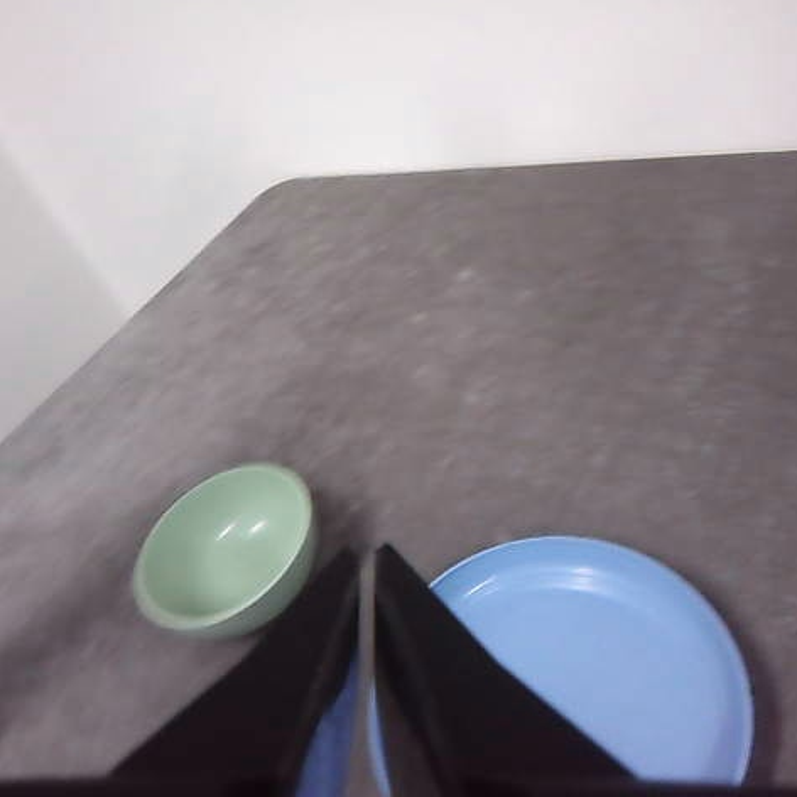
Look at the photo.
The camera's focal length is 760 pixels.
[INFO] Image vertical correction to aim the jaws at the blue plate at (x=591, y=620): Down
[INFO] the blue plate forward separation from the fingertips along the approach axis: 0.267 m
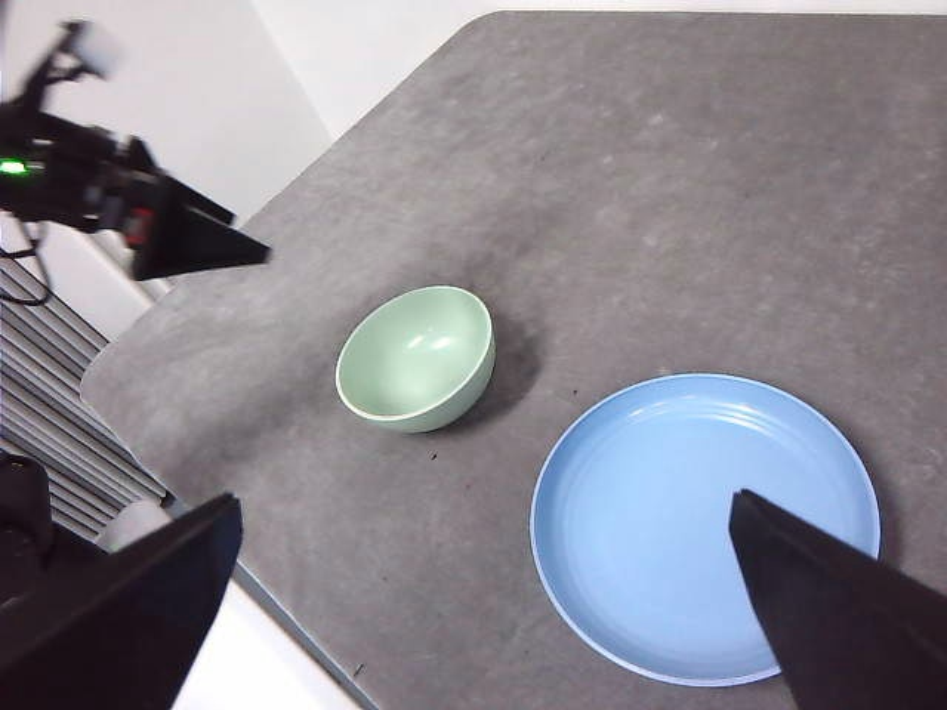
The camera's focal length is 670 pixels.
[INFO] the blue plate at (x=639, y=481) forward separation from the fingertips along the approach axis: 0.279 m
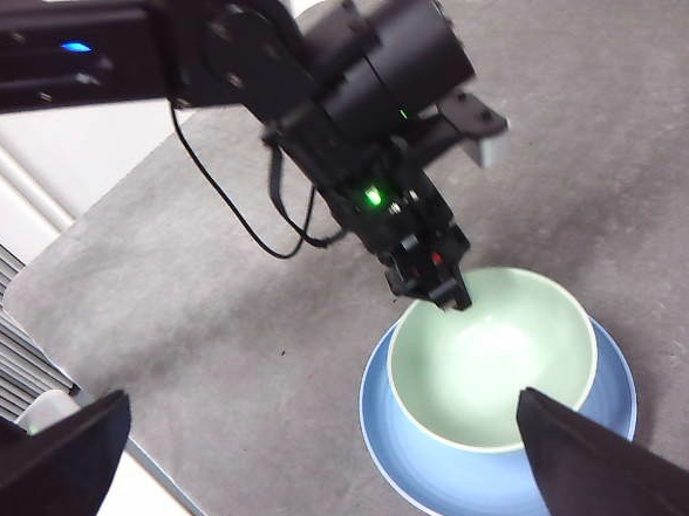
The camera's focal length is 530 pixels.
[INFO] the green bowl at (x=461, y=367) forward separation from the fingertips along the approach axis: 0.261 m
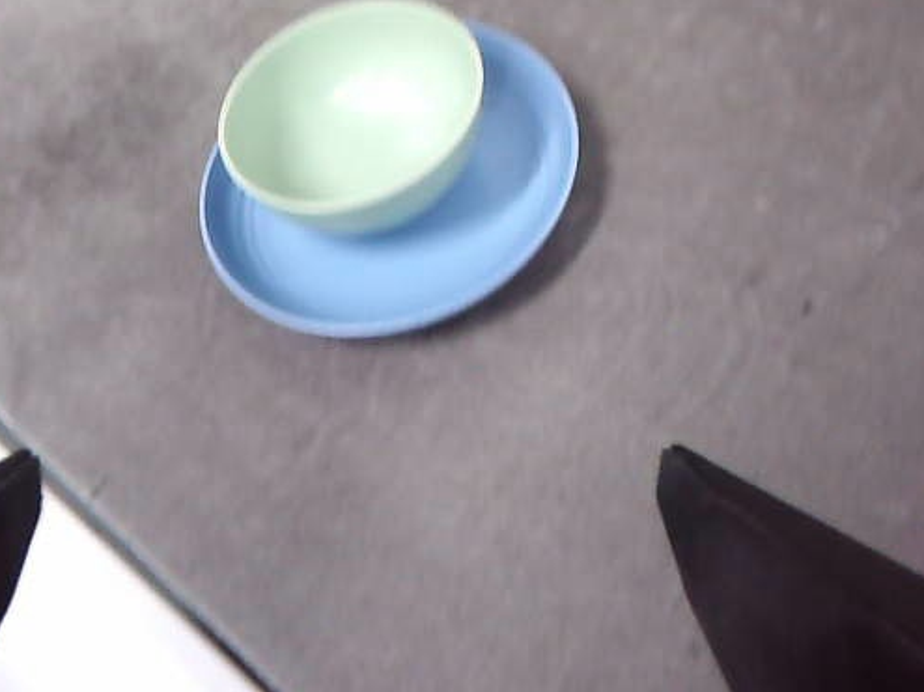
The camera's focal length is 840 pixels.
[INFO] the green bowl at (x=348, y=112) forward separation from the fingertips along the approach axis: 0.365 m
